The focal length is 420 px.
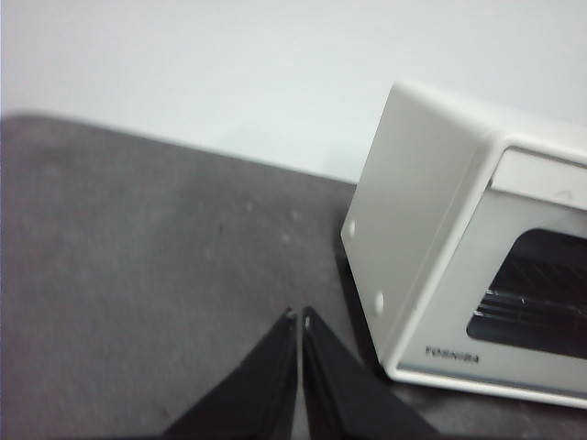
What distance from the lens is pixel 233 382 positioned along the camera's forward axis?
0.081m

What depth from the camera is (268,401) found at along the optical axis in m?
0.074

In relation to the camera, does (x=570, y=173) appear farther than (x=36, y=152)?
No

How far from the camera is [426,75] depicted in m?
0.668

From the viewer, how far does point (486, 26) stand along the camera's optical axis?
25.13 inches

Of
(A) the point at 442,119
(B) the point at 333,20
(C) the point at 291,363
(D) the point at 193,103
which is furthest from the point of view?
(D) the point at 193,103

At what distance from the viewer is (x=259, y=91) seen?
2.171ft

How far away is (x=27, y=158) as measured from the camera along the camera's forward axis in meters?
0.500

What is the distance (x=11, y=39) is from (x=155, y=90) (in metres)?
0.209

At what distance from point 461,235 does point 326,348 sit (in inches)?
6.83

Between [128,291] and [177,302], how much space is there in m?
0.039

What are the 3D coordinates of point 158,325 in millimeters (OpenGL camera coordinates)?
(-106, -79, -311)

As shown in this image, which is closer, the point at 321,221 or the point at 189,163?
the point at 321,221

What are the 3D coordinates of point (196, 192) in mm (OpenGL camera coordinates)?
(-134, 36, -538)

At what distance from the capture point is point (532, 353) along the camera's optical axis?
291 mm

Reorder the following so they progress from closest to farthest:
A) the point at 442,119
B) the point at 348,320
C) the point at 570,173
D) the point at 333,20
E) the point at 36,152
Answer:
1. the point at 570,173
2. the point at 442,119
3. the point at 348,320
4. the point at 36,152
5. the point at 333,20

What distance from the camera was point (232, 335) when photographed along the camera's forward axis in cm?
32.2

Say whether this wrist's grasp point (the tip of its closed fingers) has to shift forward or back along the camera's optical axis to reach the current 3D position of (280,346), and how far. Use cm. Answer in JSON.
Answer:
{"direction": "back", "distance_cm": 2.8}

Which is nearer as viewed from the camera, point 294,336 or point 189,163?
point 294,336

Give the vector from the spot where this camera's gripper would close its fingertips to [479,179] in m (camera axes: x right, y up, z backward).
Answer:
(0.096, 0.052, -0.104)

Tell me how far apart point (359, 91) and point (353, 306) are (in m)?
0.400

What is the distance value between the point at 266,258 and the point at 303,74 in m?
0.348

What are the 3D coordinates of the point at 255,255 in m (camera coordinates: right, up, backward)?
(-0.048, -0.037, -0.439)

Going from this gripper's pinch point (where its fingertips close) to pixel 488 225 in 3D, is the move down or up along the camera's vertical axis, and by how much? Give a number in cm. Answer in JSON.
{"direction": "up", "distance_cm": 2.7}

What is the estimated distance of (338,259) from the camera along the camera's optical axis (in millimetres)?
478

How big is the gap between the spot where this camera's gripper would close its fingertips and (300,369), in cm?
11.7

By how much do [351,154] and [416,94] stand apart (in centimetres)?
39.0
